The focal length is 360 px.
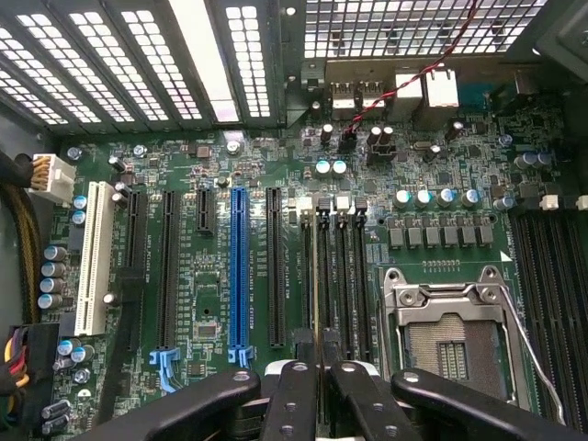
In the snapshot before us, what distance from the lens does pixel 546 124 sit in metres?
0.231

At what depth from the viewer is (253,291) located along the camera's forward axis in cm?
20.9

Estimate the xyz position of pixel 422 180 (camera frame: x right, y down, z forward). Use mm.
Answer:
(80, -27, 222)

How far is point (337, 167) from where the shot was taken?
217mm

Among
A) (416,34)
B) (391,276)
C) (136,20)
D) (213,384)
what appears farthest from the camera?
(391,276)

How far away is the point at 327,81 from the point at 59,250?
7.37 inches

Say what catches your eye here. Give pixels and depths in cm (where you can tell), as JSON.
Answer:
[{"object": "white latches", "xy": [306, 205], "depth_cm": 20.1}, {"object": "ram", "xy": [316, 292]}, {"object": "CPU socket", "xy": [450, 334], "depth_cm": 19.9}]

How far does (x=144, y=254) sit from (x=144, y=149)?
6.7cm

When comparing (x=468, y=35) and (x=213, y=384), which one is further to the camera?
(x=468, y=35)

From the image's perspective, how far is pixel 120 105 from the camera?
0.203m

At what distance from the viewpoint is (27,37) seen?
15.0 centimetres

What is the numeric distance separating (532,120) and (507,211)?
6.6 centimetres

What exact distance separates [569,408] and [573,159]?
146 millimetres

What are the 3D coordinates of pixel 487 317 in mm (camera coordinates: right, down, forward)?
(107, 51, 198)

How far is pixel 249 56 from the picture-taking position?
166mm

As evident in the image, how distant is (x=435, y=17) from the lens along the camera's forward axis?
6.81 inches

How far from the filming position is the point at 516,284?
8.17 inches

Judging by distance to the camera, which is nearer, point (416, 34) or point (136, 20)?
point (136, 20)
